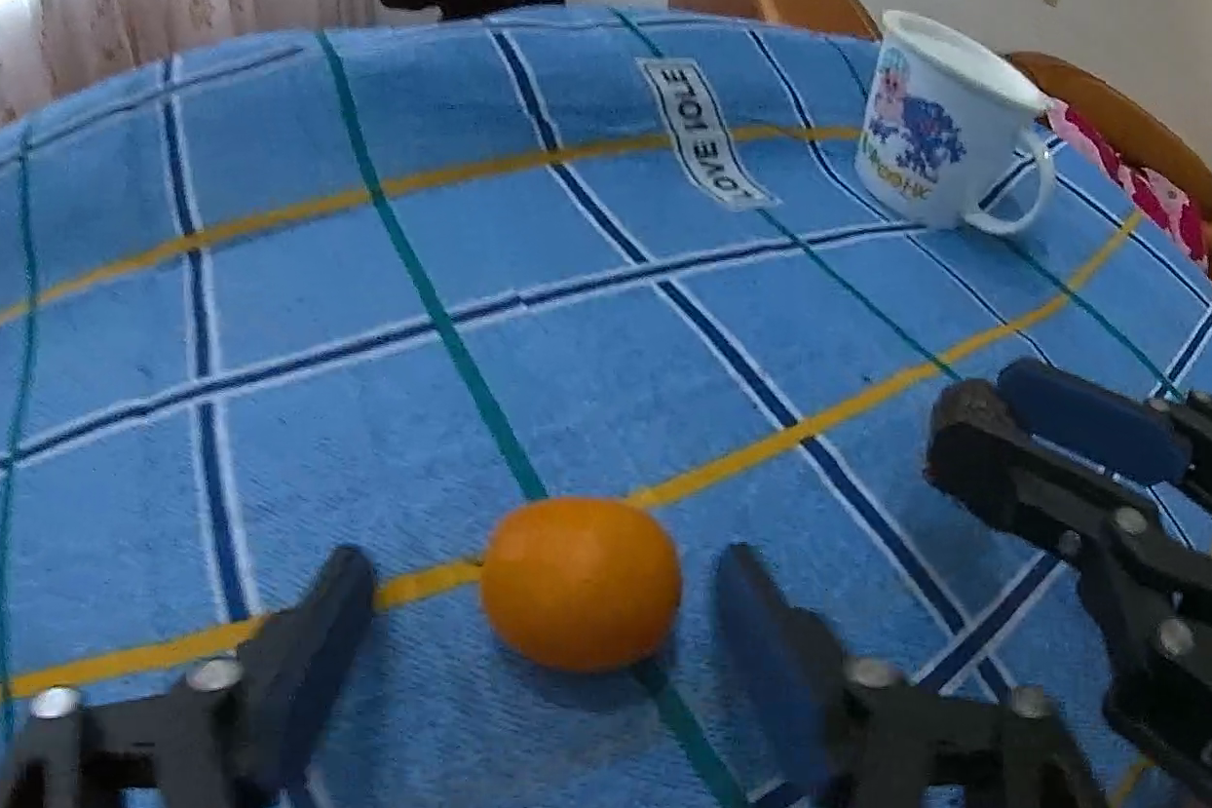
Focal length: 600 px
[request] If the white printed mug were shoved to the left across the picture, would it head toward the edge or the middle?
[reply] The middle
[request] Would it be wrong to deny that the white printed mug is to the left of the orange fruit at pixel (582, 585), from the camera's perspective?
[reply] No
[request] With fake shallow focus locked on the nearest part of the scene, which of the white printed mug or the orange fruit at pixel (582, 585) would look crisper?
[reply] The orange fruit
